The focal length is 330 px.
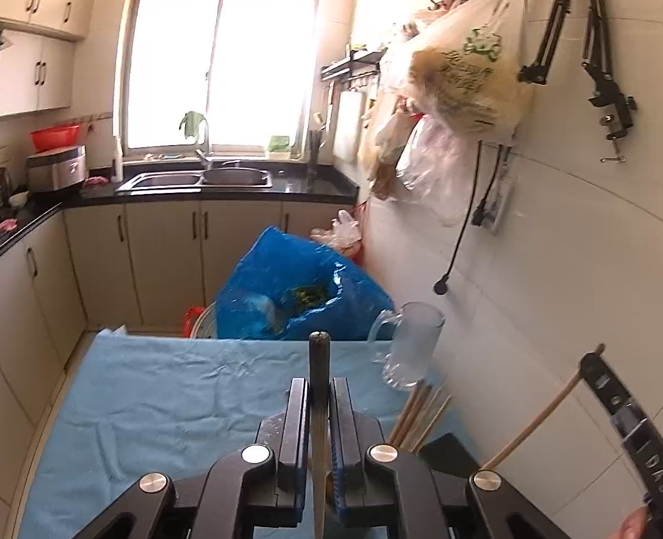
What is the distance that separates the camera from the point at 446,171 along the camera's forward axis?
2.319 ft

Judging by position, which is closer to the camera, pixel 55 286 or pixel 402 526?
pixel 402 526

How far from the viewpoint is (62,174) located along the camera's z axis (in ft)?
3.691

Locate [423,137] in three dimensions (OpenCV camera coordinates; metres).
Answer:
(0.202, -0.291, 0.674)

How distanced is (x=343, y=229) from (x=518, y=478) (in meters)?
1.071

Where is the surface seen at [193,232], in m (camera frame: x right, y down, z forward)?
(-0.636, -0.179, 1.445)

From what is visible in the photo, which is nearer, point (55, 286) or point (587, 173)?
point (587, 173)

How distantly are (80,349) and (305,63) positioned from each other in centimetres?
207.0

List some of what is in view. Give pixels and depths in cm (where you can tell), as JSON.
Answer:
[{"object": "glass mug", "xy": [412, 351]}, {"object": "chopstick", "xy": [319, 427]}, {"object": "black phone", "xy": [447, 454], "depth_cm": 45.2}, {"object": "dark utensil cup", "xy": [347, 533]}, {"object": "blue plastic bag", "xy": [295, 291], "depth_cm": 95.1}, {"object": "blue cloth", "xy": [170, 405], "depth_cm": 46.8}]

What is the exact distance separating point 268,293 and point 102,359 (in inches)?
18.66

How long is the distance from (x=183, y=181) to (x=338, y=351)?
129.0 centimetres

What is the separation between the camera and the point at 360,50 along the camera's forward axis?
1.088 metres

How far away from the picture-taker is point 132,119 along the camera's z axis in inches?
65.84

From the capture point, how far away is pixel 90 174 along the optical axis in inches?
63.68

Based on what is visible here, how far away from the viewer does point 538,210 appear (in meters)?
0.512

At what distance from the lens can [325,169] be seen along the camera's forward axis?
192.4cm

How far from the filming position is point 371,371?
0.624 metres

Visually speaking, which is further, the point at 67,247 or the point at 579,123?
the point at 67,247
